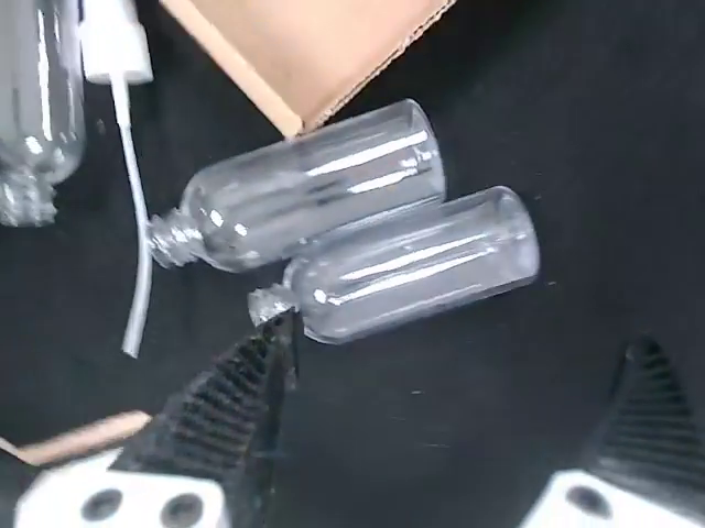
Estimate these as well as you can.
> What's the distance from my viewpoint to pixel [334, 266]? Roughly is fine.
7 inches
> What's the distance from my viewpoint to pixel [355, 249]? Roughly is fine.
7 inches
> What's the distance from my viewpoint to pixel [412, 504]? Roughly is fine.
10 inches
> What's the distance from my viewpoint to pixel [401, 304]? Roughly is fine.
7 inches
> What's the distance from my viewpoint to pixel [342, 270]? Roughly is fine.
7 inches
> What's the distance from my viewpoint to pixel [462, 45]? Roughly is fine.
8 inches
